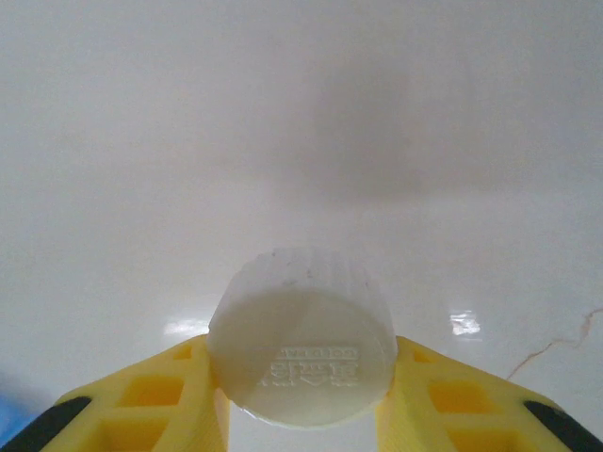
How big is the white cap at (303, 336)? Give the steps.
Physical span ≈ 3.9 cm
Edges: (212, 358), (390, 317)
Apparent span = √((390 - 212)² + (358 - 317)²) = 183 px
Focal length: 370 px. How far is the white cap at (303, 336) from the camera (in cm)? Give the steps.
Distance from the camera = focal length · physical span / apparent span = 370 · 3.9 / 183 = 7.9 cm
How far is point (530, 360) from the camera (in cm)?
14.0
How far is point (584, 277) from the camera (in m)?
0.13
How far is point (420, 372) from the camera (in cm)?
7.3
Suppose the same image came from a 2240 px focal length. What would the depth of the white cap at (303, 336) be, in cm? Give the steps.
Distance from the camera = focal length · physical span / apparent span = 2240 · 3.9 / 183 = 47.7 cm
